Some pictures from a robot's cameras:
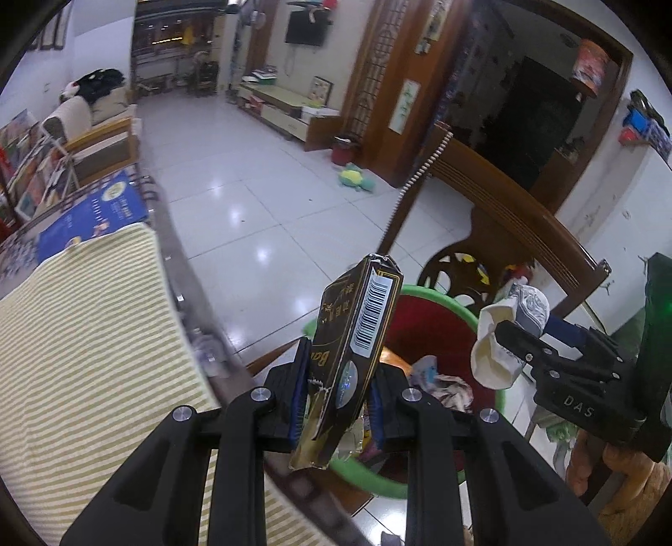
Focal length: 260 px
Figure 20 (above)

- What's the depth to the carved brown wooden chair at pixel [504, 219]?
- Approximately 1.2 feet
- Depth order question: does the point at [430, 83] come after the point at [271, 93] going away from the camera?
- No
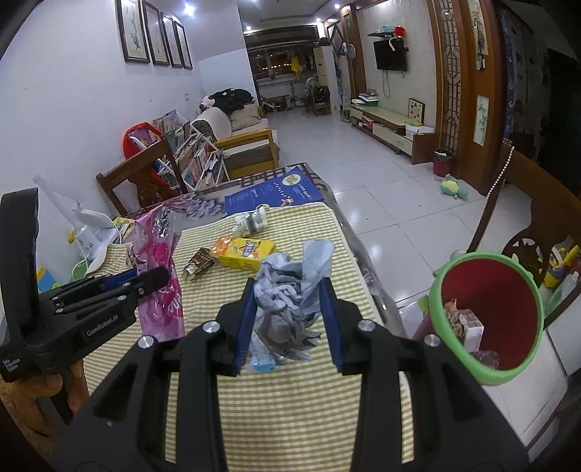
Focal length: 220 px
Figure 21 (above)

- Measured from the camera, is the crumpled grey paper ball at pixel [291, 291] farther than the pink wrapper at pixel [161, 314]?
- No
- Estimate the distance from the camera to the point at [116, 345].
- Approximately 1.0 feet
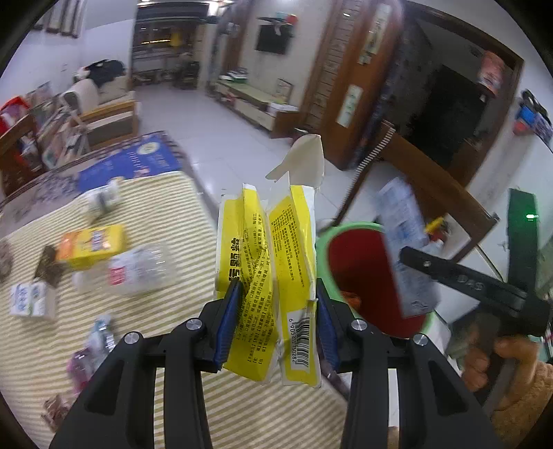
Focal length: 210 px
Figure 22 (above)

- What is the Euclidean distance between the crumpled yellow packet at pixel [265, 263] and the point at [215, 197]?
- Approximately 4.9 feet
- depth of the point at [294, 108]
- Approximately 7.5 feet
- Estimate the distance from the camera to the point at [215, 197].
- Approximately 4.9 feet
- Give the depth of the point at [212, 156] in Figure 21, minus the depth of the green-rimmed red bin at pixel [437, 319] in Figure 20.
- 4.6 feet
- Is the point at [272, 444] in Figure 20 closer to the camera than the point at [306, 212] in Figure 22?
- Yes
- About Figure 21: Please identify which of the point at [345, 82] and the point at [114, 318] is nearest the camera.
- The point at [114, 318]
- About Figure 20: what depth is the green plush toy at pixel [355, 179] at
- Approximately 6.3 feet
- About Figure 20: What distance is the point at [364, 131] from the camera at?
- Approximately 6.6 feet
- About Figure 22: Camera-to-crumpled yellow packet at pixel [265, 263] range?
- Approximately 0.4 feet
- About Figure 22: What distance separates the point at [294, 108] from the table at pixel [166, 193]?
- Approximately 8.0 feet
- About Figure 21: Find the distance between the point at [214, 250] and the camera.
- Approximately 1.5 feet
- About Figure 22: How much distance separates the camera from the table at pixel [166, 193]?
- Approximately 1.2 feet
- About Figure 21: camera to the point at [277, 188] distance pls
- Approximately 2.1 feet
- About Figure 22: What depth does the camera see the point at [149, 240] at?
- Approximately 1.0 feet
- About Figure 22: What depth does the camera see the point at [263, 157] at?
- Approximately 6.7 feet
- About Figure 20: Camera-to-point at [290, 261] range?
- Approximately 4.4 feet
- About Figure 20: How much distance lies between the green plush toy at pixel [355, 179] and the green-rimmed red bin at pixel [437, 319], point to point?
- Approximately 5.9 feet
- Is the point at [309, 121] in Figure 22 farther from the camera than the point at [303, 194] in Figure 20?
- Yes
